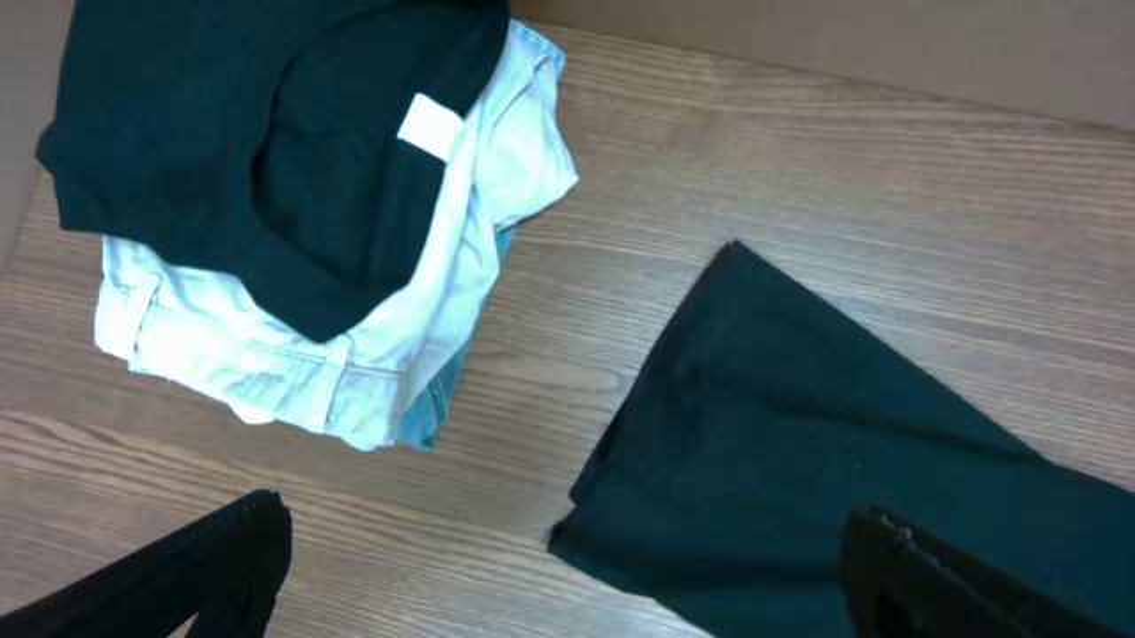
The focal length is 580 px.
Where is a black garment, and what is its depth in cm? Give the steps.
Pixel: (226, 156)
Edge pixels: (69, 33), (439, 182)
Span in pixels = sqrt((439 - 69)**2 + (182 - 33)**2) = 399 px
True span ~ 20.4 cm
Depth = focal length * true span / span in pixels = 580 * 20.4 / 399 = 29.7 cm
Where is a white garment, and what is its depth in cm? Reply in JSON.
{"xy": [183, 325], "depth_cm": 34.2}
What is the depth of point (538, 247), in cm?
42.3
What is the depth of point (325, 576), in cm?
39.6
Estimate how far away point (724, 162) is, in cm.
42.6
